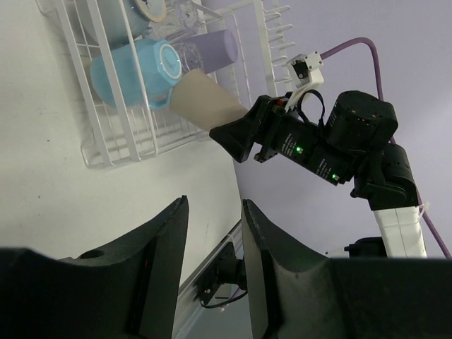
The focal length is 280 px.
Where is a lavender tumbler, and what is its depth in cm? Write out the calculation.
Pixel: (217, 46)
Opposite edges: (207, 33), (221, 67)
Span in the image = √((221 - 207)² + (67 - 33)²) = 37 px
Real span ≈ 6.5 cm
Depth = focal length × real span / span in the image = 280 × 6.5 / 37 = 49.2 cm
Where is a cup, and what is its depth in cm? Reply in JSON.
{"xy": [142, 12], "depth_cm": 36.0}
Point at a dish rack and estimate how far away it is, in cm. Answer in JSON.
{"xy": [114, 134], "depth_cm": 47.1}
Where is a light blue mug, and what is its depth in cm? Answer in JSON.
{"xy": [159, 59], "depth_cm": 35.5}
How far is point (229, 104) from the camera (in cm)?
43.8
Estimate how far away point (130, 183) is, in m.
0.49
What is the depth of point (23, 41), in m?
0.35
